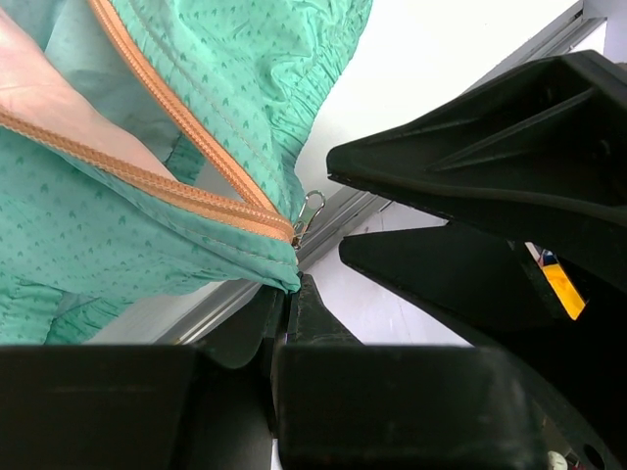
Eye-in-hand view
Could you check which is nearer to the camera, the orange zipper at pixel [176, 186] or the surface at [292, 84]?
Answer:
orange zipper at pixel [176, 186]
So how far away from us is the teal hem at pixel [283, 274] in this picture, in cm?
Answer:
11.8
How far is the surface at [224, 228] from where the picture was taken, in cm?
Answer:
11.0
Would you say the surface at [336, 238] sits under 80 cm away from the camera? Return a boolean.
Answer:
true
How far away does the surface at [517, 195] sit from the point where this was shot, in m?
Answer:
0.095
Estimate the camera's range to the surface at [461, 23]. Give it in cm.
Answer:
35.9
